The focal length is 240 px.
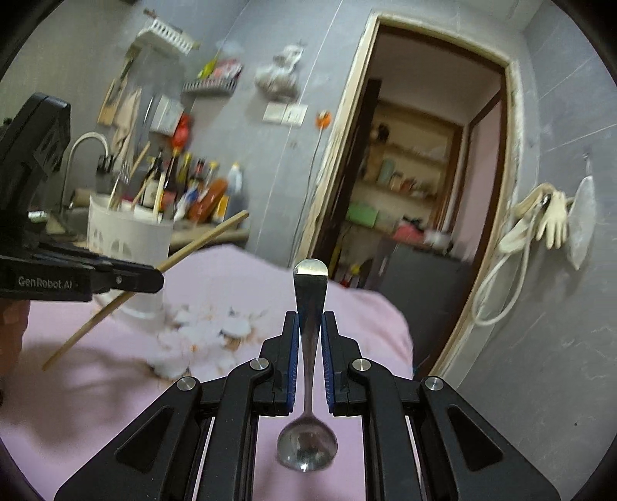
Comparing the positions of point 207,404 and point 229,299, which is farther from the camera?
point 229,299

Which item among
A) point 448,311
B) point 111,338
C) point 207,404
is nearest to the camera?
point 207,404

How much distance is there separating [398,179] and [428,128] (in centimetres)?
63.9

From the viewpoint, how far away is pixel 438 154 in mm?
1765

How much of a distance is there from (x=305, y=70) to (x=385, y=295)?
1131 millimetres

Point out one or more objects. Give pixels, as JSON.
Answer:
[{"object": "metal spoon", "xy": [308, 385]}]

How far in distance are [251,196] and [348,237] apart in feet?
4.546

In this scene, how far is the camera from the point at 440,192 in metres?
1.816

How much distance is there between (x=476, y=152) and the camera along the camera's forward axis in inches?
52.29

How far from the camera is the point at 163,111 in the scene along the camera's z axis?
0.726 m

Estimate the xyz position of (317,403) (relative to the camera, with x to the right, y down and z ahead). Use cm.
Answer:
(1.2, 14.7, 20.5)

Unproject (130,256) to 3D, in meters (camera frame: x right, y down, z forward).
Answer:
(-0.184, -0.001, 0.199)

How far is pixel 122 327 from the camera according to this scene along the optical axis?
204mm

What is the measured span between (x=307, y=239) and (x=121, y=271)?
2.535 feet

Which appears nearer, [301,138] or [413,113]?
[301,138]

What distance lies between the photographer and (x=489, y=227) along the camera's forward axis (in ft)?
2.411

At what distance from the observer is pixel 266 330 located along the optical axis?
0.314 meters

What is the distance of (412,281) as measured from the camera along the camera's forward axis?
111.9 cm
